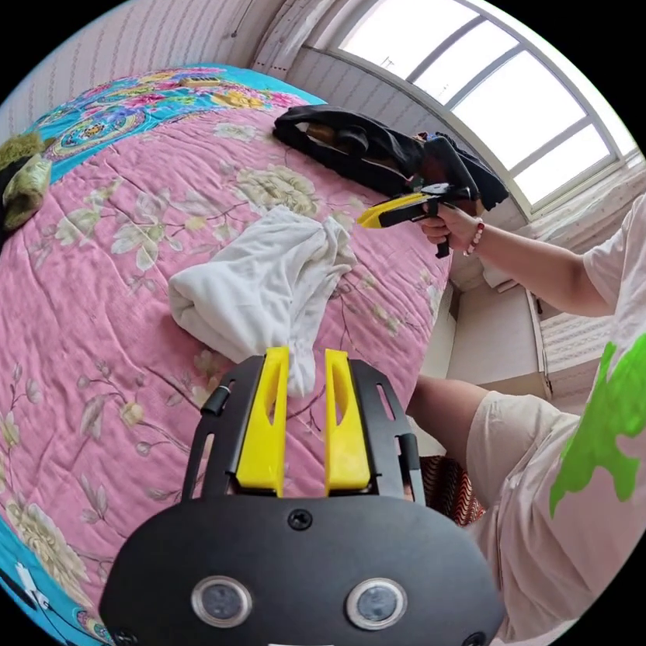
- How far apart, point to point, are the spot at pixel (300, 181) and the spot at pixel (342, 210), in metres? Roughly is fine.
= 0.12
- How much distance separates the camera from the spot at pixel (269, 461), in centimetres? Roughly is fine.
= 6
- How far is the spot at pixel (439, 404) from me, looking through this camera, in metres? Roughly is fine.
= 0.46
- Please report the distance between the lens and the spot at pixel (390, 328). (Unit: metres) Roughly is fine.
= 0.40
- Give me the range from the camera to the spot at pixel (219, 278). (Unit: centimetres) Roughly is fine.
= 23
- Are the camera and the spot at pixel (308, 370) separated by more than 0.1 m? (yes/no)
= yes
